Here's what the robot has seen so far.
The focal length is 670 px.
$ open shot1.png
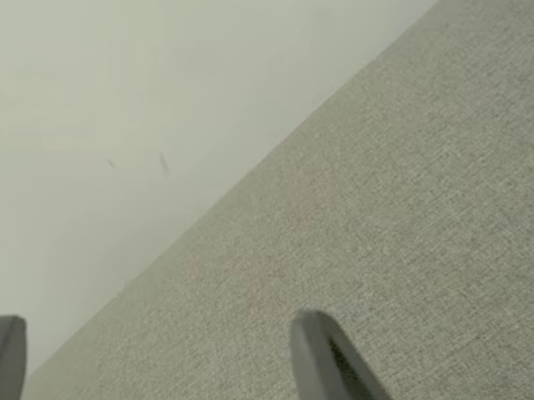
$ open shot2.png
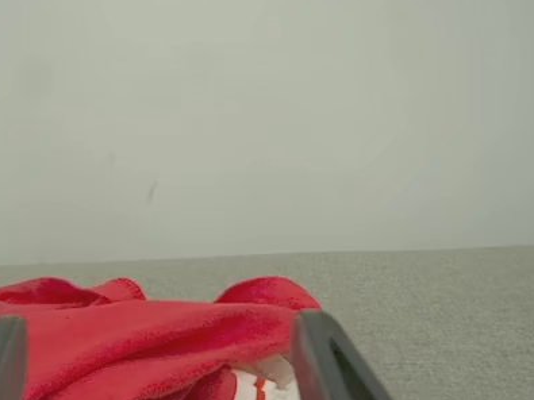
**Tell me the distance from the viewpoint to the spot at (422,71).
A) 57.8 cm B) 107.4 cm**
A

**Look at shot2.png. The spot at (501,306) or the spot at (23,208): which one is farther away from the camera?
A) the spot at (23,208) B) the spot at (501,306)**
A

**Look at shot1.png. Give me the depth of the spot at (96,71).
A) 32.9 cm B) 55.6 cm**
B

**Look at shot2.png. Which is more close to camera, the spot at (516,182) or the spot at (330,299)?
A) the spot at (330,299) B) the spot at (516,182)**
A

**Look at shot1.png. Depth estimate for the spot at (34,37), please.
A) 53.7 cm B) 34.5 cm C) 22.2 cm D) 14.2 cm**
A

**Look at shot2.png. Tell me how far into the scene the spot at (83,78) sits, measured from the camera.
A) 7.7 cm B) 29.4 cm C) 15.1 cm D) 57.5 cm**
D

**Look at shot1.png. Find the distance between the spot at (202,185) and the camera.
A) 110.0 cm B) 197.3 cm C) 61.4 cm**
C

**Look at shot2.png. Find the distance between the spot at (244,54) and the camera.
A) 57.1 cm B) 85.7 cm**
A

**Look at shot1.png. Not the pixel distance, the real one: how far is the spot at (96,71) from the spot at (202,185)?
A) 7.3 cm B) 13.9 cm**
B

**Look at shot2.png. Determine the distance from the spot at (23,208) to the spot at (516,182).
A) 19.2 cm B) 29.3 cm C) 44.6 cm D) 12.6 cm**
C

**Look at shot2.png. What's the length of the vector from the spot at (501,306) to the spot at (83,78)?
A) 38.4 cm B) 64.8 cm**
A

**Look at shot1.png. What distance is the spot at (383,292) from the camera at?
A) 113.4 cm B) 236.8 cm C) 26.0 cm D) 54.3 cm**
C

